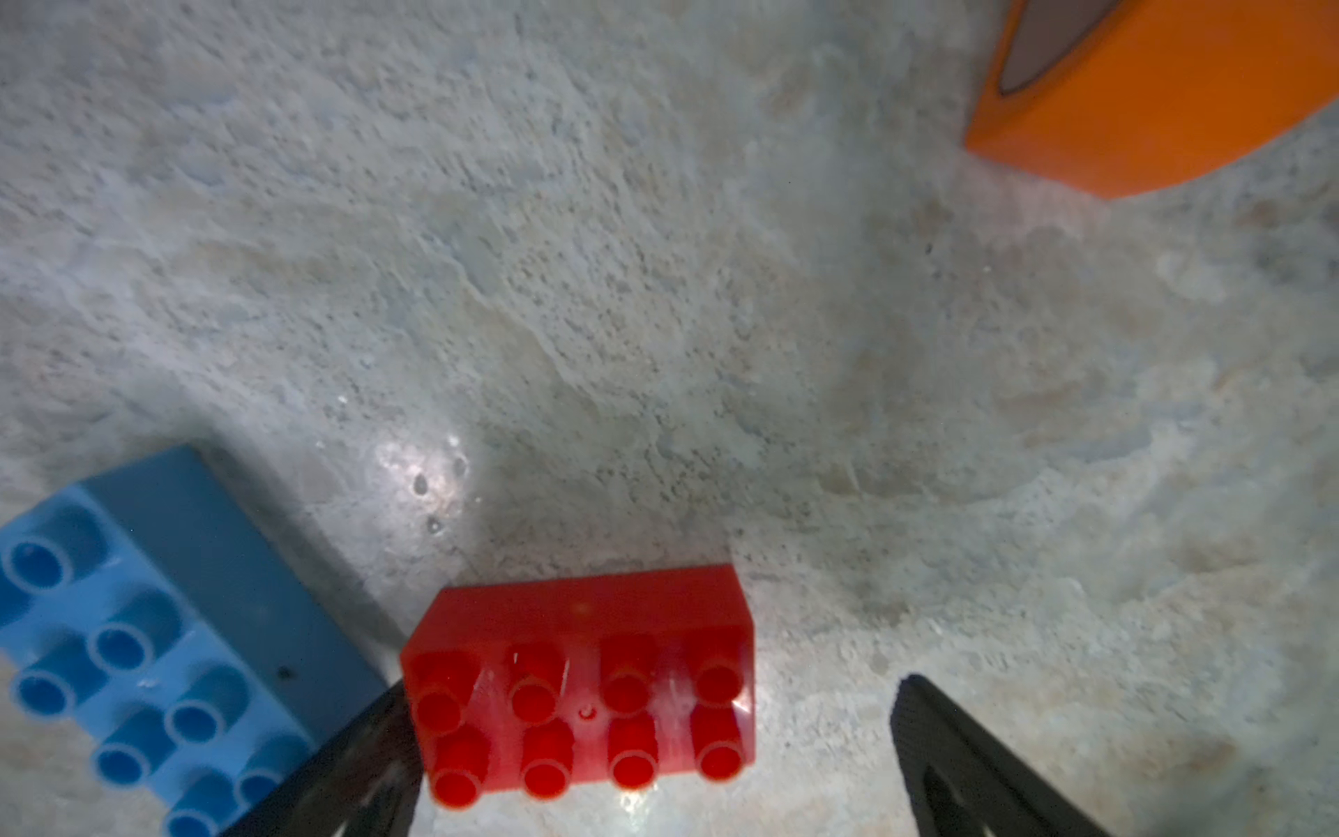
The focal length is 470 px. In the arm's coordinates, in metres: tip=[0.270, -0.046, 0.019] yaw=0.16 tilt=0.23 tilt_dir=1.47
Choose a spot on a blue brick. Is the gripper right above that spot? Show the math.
Blue brick: at (167, 653)
Where the gripper would land: (661, 693)
Error right in the image ≈ -0.086 m
Error up in the image ≈ 0.018 m
Image right, in the arm's axes = (cos(yaw), sin(yaw)) = (cos(0.16), sin(0.16)) = (0.987, 0.159)
Image up, in the arm's axes = (-sin(yaw), cos(yaw)) = (-0.159, 0.987)
Move = error right * image right + error up * image up = -0.086 * (0.987, 0.159) + 0.018 * (-0.159, 0.987) = (-0.088, 0.004) m
New position = tip + move = (0.270, -0.046) + (-0.088, 0.004) = (0.182, -0.042) m
Length of the move = sqrt((-0.088)^2 + 0.004^2) = 0.088 m
Lined up (within 0.02 m)? 0.088 >= 0.02, so no
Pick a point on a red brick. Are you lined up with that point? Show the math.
Red brick: at (580, 681)
Where the gripper would land: (661, 693)
Error right in the image ≈ -0.015 m
Error up in the image ≈ 0.009 m
Image right, in the arm's axes = (cos(yaw), sin(yaw)) = (cos(0.16), sin(0.16)) = (0.987, 0.159)
Image up, in the arm's axes = (-sin(yaw), cos(yaw)) = (-0.159, 0.987)
Move = error right * image right + error up * image up = -0.015 * (0.987, 0.159) + 0.009 * (-0.159, 0.987) = (-0.016, 0.006) m
New position = tip + move = (0.270, -0.046) + (-0.016, 0.006) = (0.254, -0.040) m
Length of the move = sqrt((-0.016)^2 + 0.006^2) = 0.017 m
Lined up (within 0.02 m)? 0.017 < 0.02, so yes
